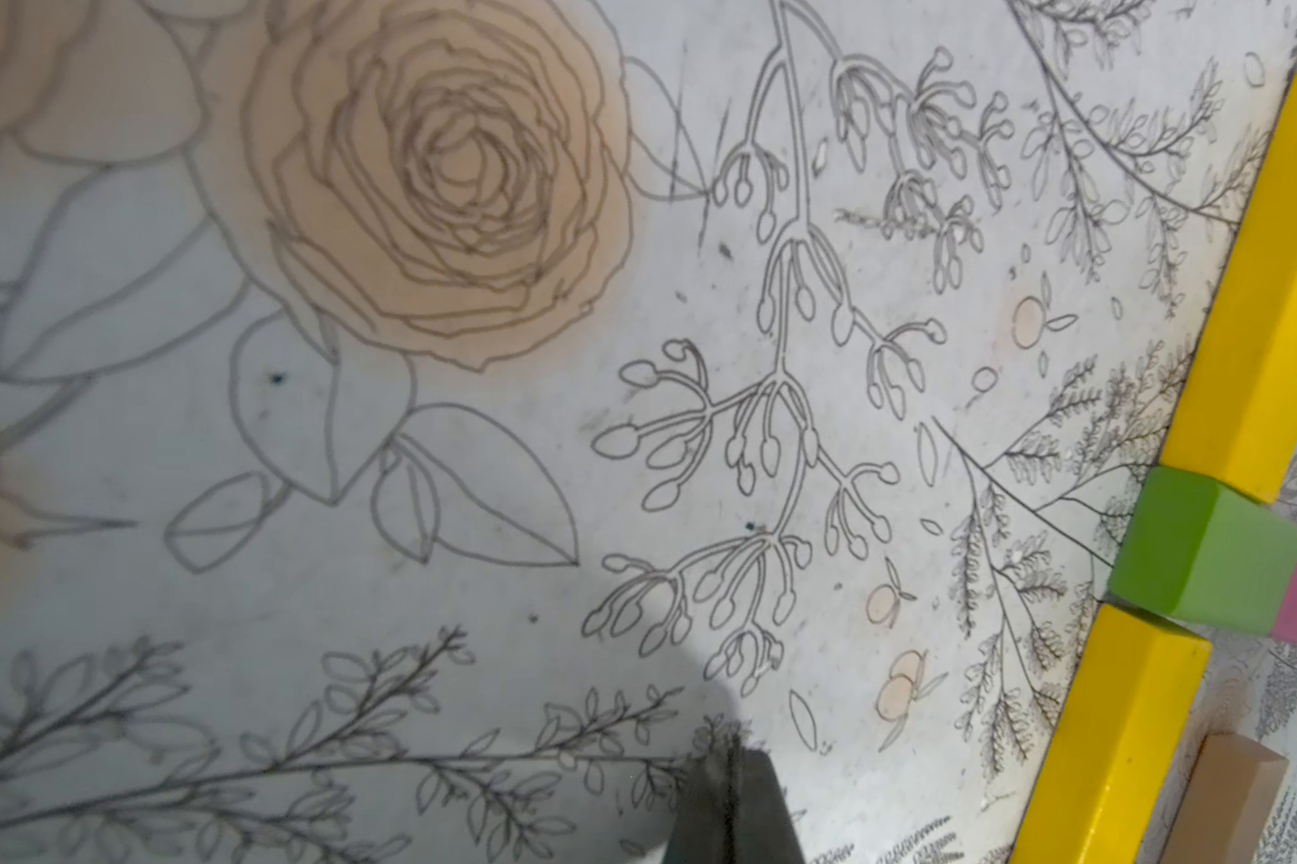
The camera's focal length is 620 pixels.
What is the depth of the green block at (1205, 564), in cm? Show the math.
Actual span ≈ 2.9 cm
Opposite edges: (1185, 620), (1233, 491)
Apparent span = √((1233 - 1185)² + (620 - 491)²) = 138 px
Depth = focal length × actual span / apparent span = 620 × 2.9 / 138 = 13.0 cm
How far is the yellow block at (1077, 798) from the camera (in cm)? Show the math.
Actual span ≈ 2.7 cm
Opposite edges: (1036, 783), (1148, 824)
Apparent span = √((1148 - 1036)² + (824 - 783)²) = 119 px
Depth = focal length × actual span / apparent span = 620 × 2.7 / 119 = 14.1 cm
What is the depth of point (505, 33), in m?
0.062
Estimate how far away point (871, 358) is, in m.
0.095
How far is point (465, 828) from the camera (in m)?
0.078
